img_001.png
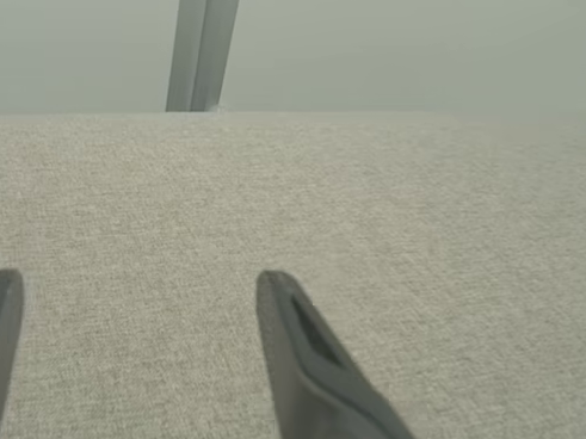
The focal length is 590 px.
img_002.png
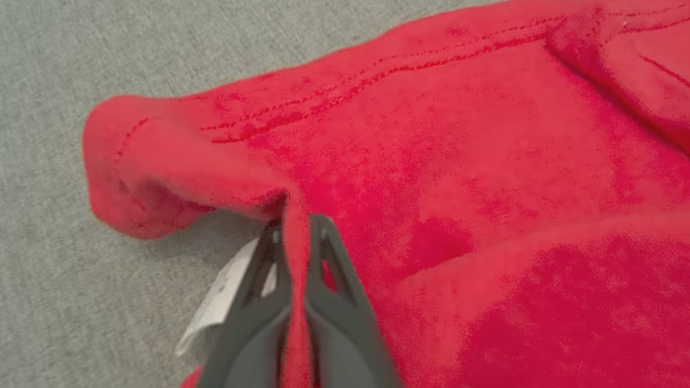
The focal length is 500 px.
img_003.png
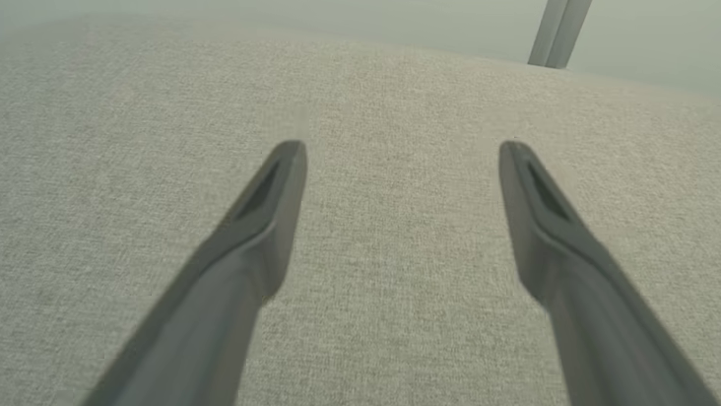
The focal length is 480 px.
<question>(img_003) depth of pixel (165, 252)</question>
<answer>The estimated depth of pixel (165, 252) from the camera is 23.4 cm.</answer>
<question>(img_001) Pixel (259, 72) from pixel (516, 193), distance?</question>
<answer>Taking depth into account, pixel (259, 72) and pixel (516, 193) are 42.2 cm apart.</answer>
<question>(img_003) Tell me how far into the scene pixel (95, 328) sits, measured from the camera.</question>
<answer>The range from the camera to pixel (95, 328) is 20.6 cm.</answer>
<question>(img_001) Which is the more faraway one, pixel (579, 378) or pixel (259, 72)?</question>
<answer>Out of pixel (579, 378) and pixel (259, 72), the one further from the camera is pixel (259, 72).</answer>
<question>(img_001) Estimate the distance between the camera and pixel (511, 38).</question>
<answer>The estimated depth of pixel (511, 38) from the camera is 83.6 cm.</answer>
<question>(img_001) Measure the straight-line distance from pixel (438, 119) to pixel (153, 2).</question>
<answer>The distance of pixel (438, 119) from pixel (153, 2) is about 34.5 cm.</answer>
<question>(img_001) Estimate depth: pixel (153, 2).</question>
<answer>The distance between the lens and pixel (153, 2) is 61.7 cm.</answer>
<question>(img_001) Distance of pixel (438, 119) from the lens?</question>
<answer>Judging by eye, pixel (438, 119) is 42.6 cm from the camera.</answer>
